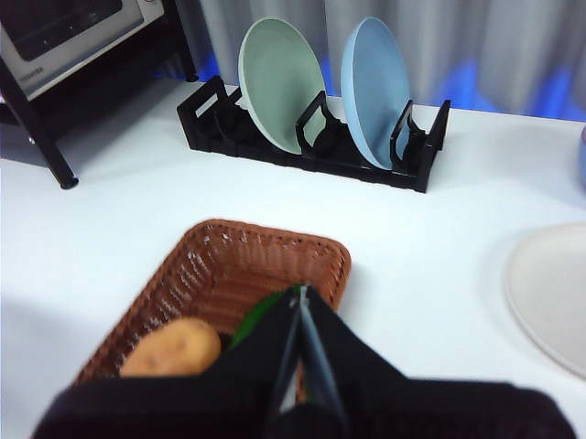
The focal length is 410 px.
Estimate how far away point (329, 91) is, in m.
0.807
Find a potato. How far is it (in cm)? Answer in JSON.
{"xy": [170, 348], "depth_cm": 35.8}
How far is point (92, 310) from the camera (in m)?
0.492
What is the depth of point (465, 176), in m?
0.595
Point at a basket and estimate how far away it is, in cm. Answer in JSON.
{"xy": [239, 265], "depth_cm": 49.4}
